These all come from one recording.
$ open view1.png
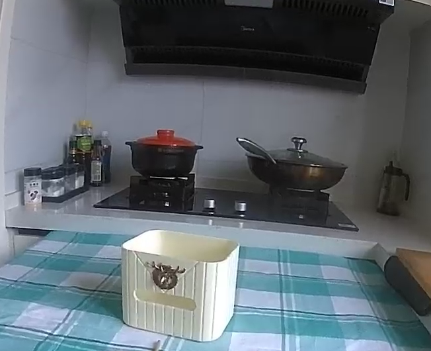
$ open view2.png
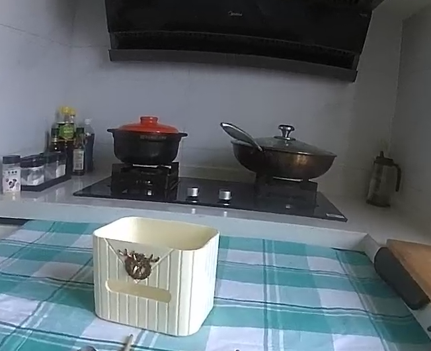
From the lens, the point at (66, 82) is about 1.52 m away.
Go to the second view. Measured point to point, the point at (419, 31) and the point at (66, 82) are 1.31 m apart.
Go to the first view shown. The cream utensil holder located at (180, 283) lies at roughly 0.55 m from the camera.
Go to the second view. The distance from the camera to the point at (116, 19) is 1.34 m.
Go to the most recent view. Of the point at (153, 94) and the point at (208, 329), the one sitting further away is the point at (153, 94).
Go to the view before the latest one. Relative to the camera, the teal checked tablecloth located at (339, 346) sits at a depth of 0.56 m.
